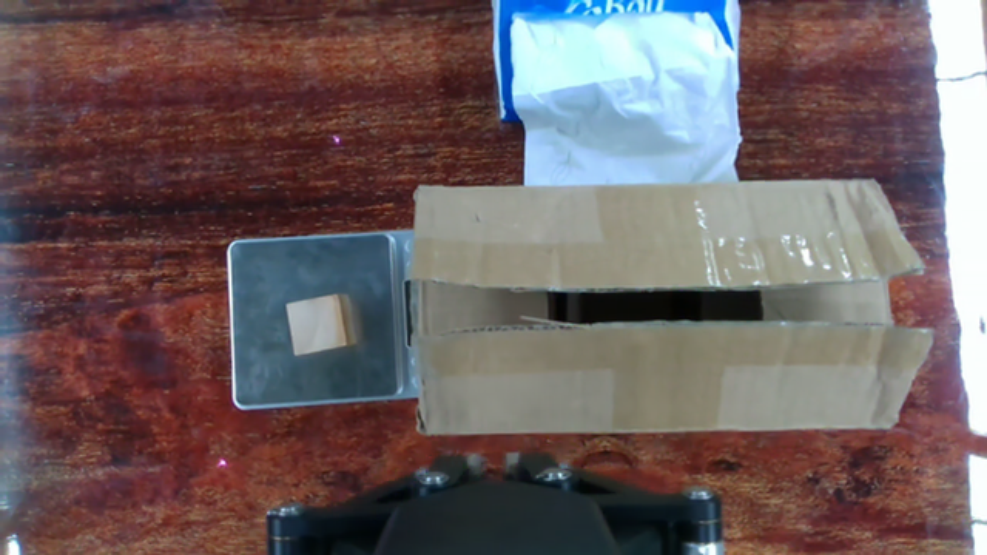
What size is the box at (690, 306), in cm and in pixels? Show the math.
Actual size ≈ 21.3 cm
Edge pixels: (411, 311), (888, 303)
Apparent size = sqrt((888 - 411)^2 + (311 - 303)^2) = 477 px
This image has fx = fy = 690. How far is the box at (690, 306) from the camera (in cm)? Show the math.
Distance from the camera = focal length * actual size / apparent size = 690 * 21.3 / 477 = 30.8 cm
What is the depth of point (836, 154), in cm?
46.6
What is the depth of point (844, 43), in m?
0.470
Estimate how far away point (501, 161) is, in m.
0.463
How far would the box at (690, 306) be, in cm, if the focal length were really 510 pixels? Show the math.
Distance from the camera = focal length * actual size / apparent size = 510 * 21.3 / 477 = 22.8 cm
